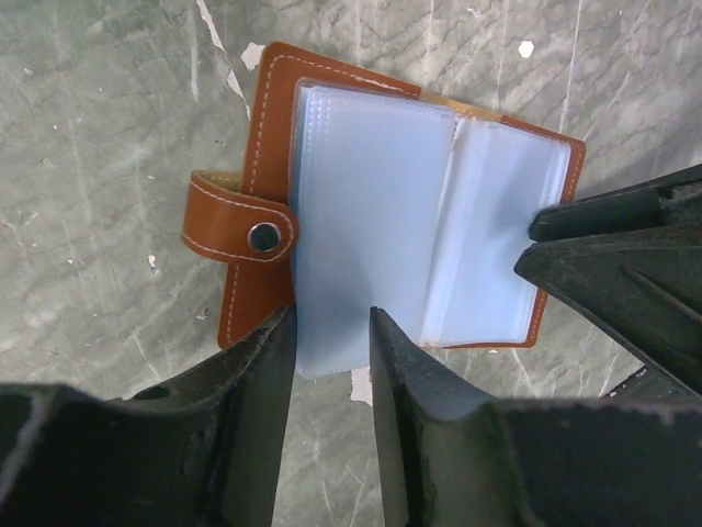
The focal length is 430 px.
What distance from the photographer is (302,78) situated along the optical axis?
0.428 ft

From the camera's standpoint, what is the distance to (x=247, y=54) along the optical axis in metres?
0.133

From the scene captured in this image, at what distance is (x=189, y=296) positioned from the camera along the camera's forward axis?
5.86 inches

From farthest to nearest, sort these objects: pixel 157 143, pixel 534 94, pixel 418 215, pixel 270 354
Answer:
pixel 534 94, pixel 418 215, pixel 157 143, pixel 270 354

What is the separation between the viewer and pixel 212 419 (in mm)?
63

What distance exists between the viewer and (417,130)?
0.146 metres

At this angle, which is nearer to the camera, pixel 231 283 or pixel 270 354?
pixel 270 354

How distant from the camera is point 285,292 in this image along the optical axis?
148 millimetres

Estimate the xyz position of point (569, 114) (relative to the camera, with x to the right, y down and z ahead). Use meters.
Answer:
(0.100, -0.069, 0.194)

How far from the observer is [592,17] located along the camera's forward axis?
18.3 cm

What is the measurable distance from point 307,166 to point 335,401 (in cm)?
10.7

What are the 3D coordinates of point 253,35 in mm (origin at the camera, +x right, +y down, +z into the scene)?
(-30, -71, 132)

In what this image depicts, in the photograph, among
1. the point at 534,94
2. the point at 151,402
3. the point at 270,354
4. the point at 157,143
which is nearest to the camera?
the point at 151,402

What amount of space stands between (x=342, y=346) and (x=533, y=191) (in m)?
0.108

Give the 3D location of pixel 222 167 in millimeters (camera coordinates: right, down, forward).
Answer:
(-42, -32, 140)

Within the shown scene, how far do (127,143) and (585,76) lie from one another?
0.624 feet

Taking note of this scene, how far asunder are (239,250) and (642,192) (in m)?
0.154

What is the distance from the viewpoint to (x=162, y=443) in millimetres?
47

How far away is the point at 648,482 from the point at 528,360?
22.2 cm

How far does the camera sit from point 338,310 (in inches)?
5.91

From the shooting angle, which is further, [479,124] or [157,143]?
[479,124]

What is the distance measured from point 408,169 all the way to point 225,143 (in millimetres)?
62

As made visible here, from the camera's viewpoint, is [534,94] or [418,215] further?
[534,94]
